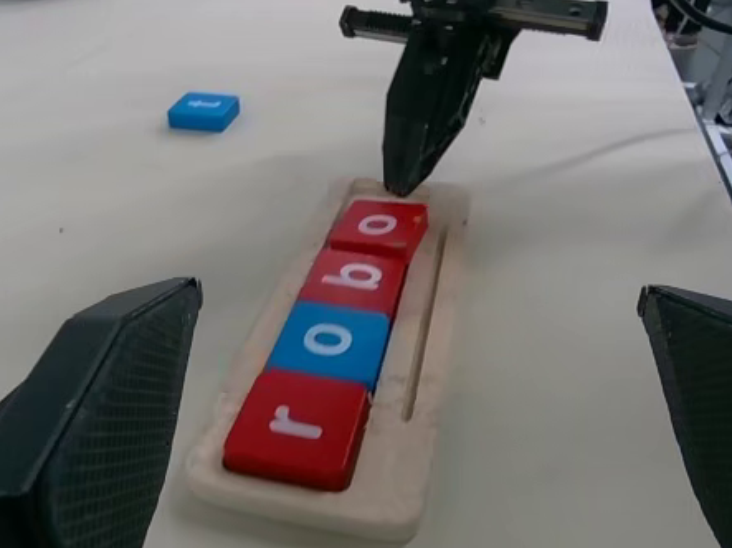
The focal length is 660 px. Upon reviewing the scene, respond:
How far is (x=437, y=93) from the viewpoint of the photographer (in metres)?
0.247

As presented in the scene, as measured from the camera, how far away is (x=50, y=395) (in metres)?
0.065

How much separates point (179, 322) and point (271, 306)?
0.112 metres

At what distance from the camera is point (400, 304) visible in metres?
0.206

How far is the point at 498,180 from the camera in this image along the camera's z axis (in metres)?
0.282

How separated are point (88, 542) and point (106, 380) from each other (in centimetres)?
1.6

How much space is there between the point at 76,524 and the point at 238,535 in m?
0.094

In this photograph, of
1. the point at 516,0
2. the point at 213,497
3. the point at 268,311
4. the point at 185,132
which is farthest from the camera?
the point at 185,132

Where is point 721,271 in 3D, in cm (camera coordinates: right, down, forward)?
(13.3, -0.1, 24.1)

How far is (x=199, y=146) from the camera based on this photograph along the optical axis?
318mm

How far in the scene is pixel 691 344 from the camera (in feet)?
0.287

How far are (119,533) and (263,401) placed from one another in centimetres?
9.4

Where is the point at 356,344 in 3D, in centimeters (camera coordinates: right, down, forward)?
(-0.3, 2.0, 18.5)

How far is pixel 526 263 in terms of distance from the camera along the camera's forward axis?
0.236 m

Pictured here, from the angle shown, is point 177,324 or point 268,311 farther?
point 268,311

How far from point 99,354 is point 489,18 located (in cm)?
22.4

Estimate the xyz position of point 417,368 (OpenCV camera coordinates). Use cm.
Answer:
(1.4, 2.7, 18.4)

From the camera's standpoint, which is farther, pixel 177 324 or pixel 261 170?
pixel 261 170

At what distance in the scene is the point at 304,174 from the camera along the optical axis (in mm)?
286

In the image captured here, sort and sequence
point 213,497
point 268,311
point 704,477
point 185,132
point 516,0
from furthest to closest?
point 185,132 → point 516,0 → point 268,311 → point 213,497 → point 704,477

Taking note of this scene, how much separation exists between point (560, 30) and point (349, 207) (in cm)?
10.7

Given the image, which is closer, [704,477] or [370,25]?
[704,477]

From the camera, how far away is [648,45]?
0.462m
